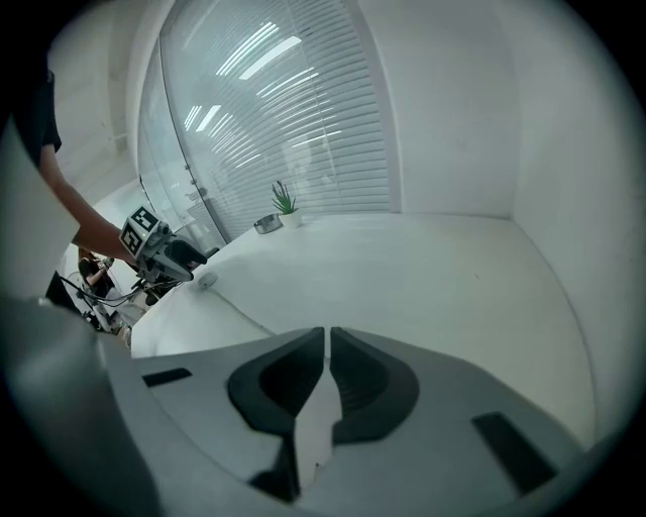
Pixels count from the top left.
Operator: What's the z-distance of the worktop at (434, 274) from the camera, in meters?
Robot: 0.180 meters
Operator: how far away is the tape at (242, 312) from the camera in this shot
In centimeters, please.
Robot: 21.4 centimeters
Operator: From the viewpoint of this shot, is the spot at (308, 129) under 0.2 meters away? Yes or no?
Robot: no
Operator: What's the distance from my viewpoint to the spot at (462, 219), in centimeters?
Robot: 26.2 centimeters
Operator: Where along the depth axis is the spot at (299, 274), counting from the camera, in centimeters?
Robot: 26.0 centimeters
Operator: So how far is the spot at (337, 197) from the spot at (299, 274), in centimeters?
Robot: 29.4 centimeters
